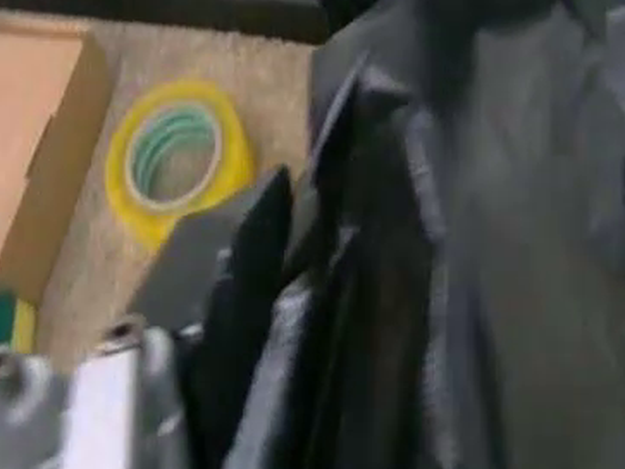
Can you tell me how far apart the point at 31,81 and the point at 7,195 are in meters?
0.088

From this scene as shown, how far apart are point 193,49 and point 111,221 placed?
154 millimetres

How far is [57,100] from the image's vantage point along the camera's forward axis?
0.531 metres

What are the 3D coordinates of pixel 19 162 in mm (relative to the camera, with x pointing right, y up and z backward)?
(-245, 46, -515)

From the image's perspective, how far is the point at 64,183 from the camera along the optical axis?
545 millimetres

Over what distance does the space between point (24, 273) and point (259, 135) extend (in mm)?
212

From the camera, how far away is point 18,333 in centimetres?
50.3

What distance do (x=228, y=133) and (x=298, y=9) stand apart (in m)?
0.122

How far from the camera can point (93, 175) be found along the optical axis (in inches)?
22.31

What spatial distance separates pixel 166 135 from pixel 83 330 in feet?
0.467

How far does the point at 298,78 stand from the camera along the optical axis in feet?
1.825

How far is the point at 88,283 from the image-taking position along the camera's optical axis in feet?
1.735

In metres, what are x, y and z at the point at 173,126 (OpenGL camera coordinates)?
(-0.124, 0.074, -0.530)

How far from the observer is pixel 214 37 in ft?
1.945

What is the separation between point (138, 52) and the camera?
23.70 inches

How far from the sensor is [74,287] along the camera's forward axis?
531mm

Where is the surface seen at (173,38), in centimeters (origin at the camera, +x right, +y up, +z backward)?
(-14.2, 15.2, -60.2)
